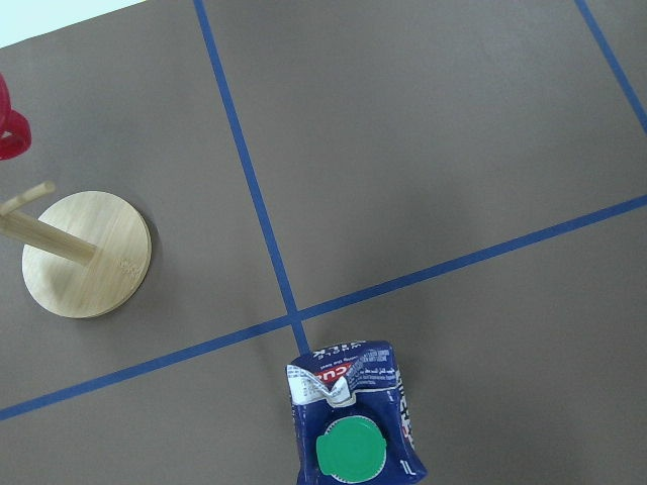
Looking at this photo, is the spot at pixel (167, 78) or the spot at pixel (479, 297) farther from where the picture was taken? the spot at pixel (167, 78)
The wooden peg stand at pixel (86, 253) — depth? 45.0 cm
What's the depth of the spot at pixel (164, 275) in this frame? 46.6 cm
